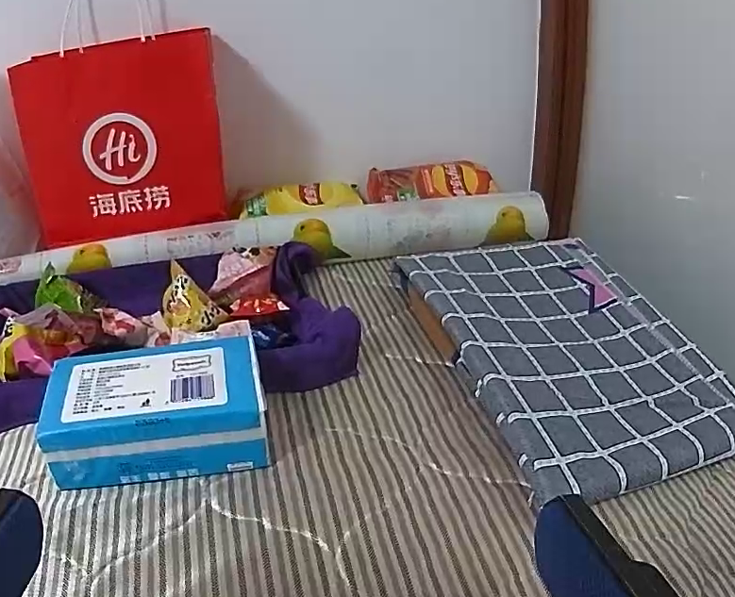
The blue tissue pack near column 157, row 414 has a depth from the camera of 34.9 cm.
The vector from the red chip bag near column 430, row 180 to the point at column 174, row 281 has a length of 39.2 cm.
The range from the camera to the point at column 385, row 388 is 47.0 cm.
